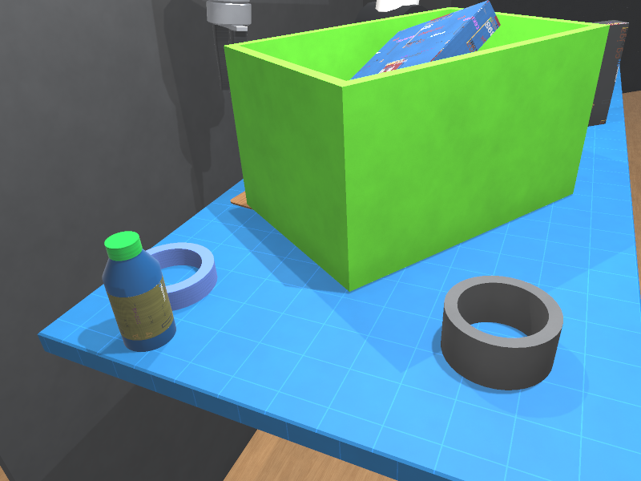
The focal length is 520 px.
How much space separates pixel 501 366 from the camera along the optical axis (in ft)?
1.387

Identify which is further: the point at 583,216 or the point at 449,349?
the point at 583,216

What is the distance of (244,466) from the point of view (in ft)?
4.723

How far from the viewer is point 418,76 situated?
0.485 metres

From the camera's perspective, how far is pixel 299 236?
2.056ft

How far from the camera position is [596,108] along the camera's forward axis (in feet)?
3.053

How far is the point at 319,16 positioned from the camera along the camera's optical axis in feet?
4.728

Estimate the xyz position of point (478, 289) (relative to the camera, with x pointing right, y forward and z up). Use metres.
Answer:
(0.149, 0.486, -0.046)

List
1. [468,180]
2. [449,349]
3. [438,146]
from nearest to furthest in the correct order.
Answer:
1. [449,349]
2. [438,146]
3. [468,180]

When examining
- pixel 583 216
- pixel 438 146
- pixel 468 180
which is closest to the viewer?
pixel 438 146

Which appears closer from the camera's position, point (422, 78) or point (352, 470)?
point (422, 78)

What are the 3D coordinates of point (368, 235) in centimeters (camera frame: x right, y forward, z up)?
(5.1, 53.9, 0.5)

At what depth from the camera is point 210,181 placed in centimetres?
111.6

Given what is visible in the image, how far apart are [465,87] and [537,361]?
275 millimetres

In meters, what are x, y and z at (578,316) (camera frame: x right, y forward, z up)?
(0.253, 0.509, -0.075)

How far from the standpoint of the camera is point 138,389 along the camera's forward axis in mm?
1020

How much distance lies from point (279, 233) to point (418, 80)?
28.0 centimetres

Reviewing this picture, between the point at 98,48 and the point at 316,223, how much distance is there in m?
0.489

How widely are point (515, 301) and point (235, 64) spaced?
0.416 meters

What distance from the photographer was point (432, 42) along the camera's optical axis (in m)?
0.608

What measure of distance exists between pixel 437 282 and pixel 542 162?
22.5 cm

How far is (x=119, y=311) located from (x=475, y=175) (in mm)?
405

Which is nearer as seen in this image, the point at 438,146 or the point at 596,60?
the point at 438,146
